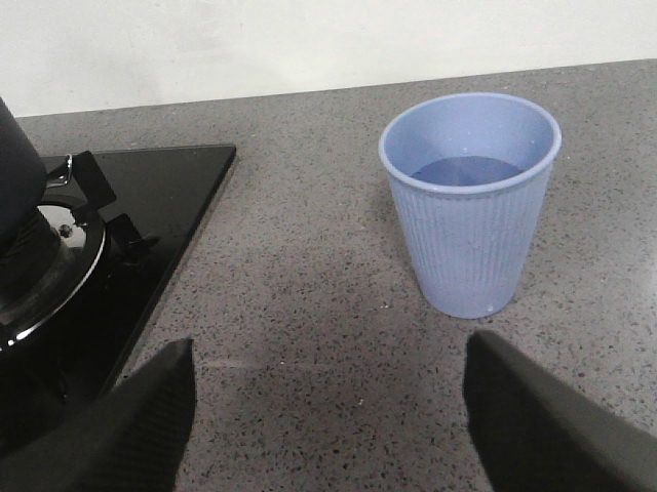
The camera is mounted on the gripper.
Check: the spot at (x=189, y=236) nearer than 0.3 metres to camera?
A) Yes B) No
B
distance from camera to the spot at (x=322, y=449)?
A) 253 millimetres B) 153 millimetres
A
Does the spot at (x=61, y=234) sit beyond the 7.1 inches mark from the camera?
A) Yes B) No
A
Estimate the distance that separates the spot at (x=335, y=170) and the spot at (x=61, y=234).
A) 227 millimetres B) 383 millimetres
A
